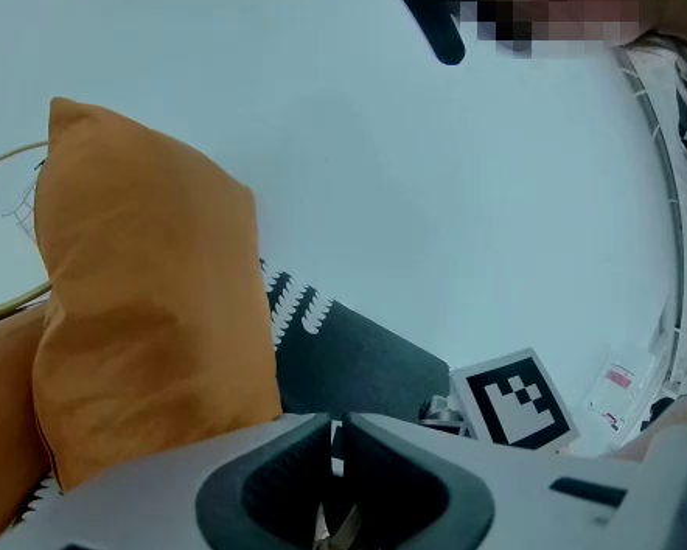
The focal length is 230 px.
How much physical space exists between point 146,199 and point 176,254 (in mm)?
64

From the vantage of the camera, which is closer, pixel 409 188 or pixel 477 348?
pixel 409 188

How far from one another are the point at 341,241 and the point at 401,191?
21.0 cm

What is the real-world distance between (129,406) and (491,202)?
89.4cm

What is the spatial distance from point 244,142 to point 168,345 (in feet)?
1.68

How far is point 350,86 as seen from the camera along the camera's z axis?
537mm

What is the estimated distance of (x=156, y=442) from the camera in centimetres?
15.1

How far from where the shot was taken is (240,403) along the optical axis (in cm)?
26.9

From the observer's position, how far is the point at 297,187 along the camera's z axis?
552mm

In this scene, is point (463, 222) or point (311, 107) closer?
point (311, 107)

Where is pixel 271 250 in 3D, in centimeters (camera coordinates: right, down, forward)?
(-17.4, -6.0, 55.8)

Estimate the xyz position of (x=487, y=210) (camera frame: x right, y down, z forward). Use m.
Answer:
(0.439, -0.205, 0.658)

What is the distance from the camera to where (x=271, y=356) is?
0.38 meters

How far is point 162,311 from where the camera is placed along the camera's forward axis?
18.4 cm

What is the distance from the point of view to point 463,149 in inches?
24.36

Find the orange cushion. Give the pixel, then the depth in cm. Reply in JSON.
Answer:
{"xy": [151, 311], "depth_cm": 17.5}

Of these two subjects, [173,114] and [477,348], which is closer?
[173,114]

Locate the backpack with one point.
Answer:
(336, 541)

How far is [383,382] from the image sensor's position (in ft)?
1.87
